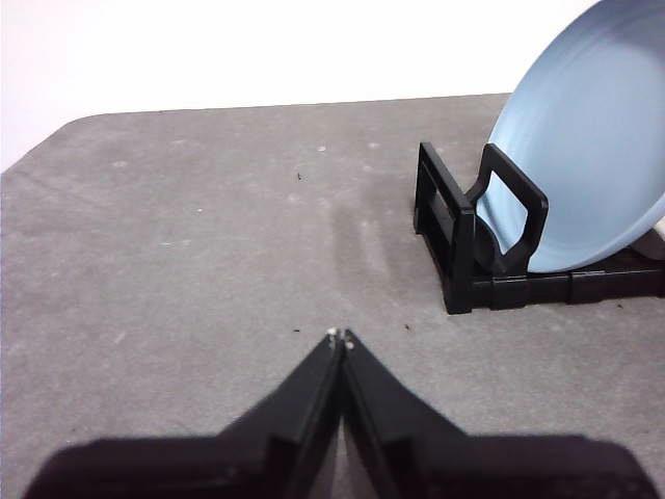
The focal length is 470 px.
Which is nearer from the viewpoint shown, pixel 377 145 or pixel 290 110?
pixel 377 145

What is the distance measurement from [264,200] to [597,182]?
0.288 m

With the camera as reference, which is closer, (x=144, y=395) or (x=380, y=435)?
(x=380, y=435)

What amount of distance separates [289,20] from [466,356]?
1.940ft

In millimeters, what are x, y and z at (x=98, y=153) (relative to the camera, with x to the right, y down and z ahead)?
(-296, -119, 580)

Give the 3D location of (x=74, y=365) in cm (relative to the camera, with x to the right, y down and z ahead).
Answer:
(-16.0, 6.9, 28.5)

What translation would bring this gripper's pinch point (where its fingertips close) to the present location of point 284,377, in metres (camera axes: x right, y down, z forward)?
(-0.032, 0.047, 0.140)

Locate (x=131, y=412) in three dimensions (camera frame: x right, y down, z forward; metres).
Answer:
(-0.112, 0.087, 0.255)

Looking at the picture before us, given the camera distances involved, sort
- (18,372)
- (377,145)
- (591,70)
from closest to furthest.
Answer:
(18,372) → (591,70) → (377,145)

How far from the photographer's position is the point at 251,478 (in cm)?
5.2

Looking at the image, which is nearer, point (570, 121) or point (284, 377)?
point (284, 377)

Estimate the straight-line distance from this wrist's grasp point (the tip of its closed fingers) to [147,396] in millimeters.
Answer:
178

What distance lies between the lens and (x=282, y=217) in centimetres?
43.4

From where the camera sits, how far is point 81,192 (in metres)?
0.487

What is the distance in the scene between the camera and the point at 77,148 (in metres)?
0.600

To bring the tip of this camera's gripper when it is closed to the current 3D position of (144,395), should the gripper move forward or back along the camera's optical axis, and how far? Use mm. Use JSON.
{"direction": "forward", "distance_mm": 132}

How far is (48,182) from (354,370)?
525mm

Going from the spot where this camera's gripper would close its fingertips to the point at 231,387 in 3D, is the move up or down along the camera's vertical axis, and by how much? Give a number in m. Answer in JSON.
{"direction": "down", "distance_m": 0.051}

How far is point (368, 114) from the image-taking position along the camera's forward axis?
0.689m

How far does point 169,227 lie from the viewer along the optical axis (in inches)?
16.67

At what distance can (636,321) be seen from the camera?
0.309 m

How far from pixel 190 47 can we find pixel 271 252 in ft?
1.526

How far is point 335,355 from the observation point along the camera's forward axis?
4.38 inches

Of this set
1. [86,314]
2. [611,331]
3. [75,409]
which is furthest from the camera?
[86,314]

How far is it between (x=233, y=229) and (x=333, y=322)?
15.4 centimetres

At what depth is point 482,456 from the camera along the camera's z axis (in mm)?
54

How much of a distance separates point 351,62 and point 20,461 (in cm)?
66.0
